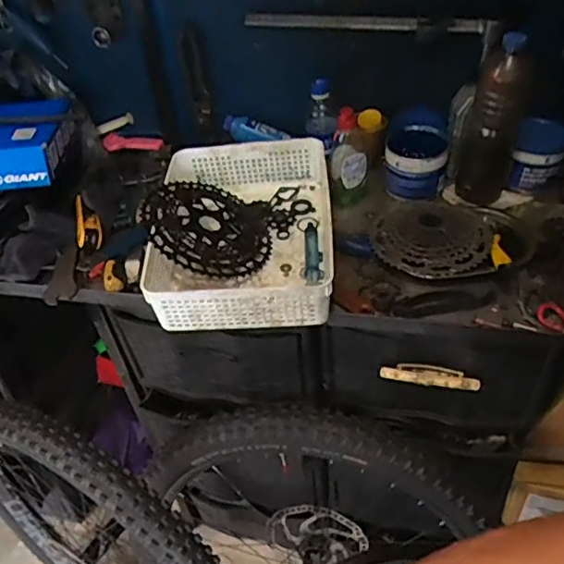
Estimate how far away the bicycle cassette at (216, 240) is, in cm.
85.9
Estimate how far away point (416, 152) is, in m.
0.94
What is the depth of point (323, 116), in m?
0.98
